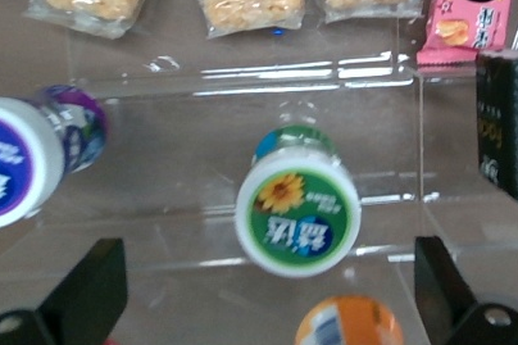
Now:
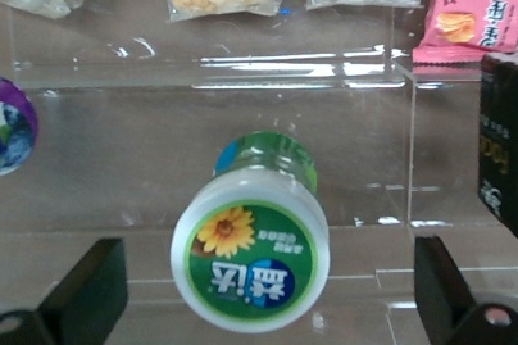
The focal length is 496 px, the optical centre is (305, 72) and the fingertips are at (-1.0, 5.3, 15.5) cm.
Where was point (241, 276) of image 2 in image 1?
[291, 229]
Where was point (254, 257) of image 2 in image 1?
[302, 214]
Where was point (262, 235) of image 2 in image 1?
[309, 196]
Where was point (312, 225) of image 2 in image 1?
[347, 190]
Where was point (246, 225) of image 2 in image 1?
[297, 188]
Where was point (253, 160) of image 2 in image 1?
[295, 142]
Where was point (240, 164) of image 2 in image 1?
[285, 144]
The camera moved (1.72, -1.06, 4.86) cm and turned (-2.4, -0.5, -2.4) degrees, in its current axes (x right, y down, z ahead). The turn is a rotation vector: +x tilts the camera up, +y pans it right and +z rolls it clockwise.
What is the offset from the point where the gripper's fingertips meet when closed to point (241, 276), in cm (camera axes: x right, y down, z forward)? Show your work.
Match in image 1: (291, 229)
Lens distortion: small
Without the rotation = (291, 229) rotated by (2.4, 0.5, 2.4) degrees = (289, 206)
Shift in y = 206 − 276 = -70 px
Pixels from centre = 206 − 72 = 134 px
Depth = (focal length × move down − pixels from centre × move ahead) / shift = (496 × (-1.06) − 134 × 4.86) / (-70) = (-525.76 − 651.24) / (-70) = -1177 / (-70) = 16.8 cm
Right of the camera = (x − centre x) × depth / focal length = (241 − 305) × 16.8 / 496 = -2.2 cm
Down from the camera = (y − centre y) × depth / focal length = (276 − 72) × 16.8 / 496 = 6.9 cm
From the fingertips = (right, down, depth) − fingertips = (-2.2, 6.9, 16.8) − (-1.0, 5.3, 15.5) = (-1.2, 1.6, 1.3) cm
Between the fingers? no
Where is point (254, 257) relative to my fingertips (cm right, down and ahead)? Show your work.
Match in image 1: (302, 214)
Lens distortion: small
Without the rotation = (302, 214) rotated by (2.4, 0.5, 2.4) degrees = (301, 192)
Shift in y = 192 − 257 = -65 px
Pixels from centre = 192 − 72 = 120 px
Depth = (focal length × move down − pixels from centre × move ahead) / shift = (496 × (-1.06) − 120 × 4.86) / (-65) = (-525.76 − 583.2) / (-65) = -1108.96 / (-65) = 17.1 cm
Right of the camera = (x − centre x) × depth / focal length = (254 − 305) × 17.1 / 496 = -1.8 cm
Down from the camera = (y − centre y) × depth / focal length = (257 − 72) × 17.1 / 496 = 6.4 cm
From the fingertips = (right, down, depth) − fingertips = (-1.8, 6.4, 17.1) − (-1.0, 5.3, 15.5) = (-0.8, 1.1, 1.6) cm
Between the fingers? maybe
